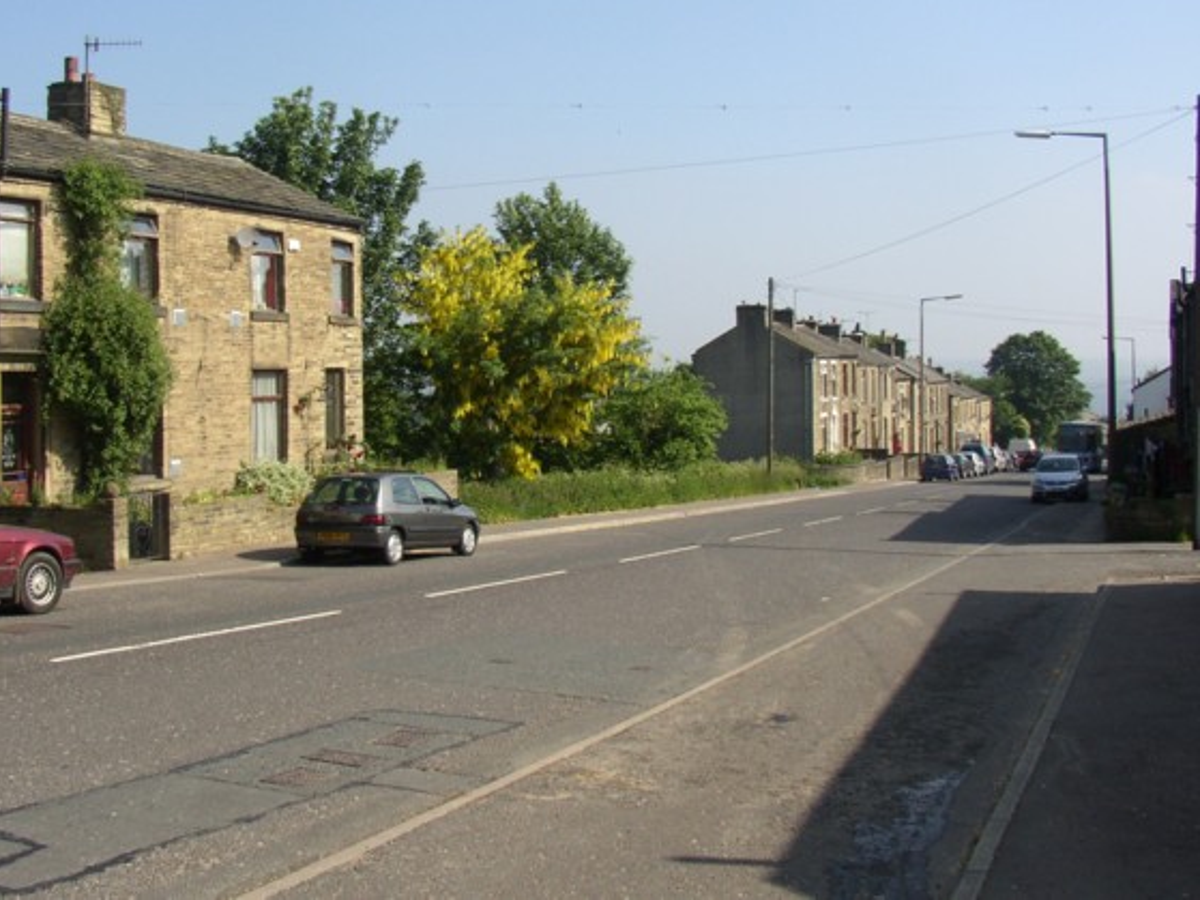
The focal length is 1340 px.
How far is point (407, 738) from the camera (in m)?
8.63
